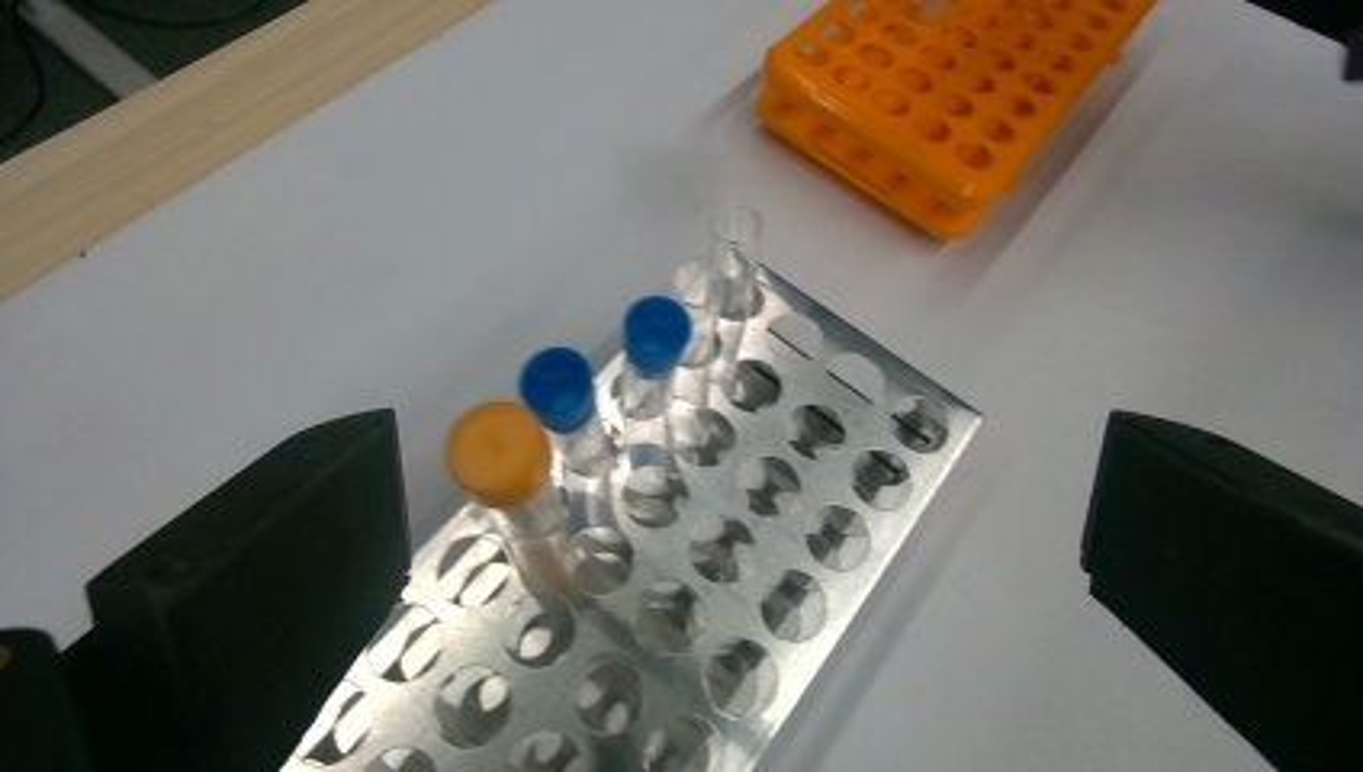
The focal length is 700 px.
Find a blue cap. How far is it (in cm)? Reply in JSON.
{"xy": [654, 320], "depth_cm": 16.5}
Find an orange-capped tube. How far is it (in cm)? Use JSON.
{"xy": [499, 458], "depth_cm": 14.2}
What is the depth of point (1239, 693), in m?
0.070
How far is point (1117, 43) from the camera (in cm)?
35.6
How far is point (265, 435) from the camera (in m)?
0.269
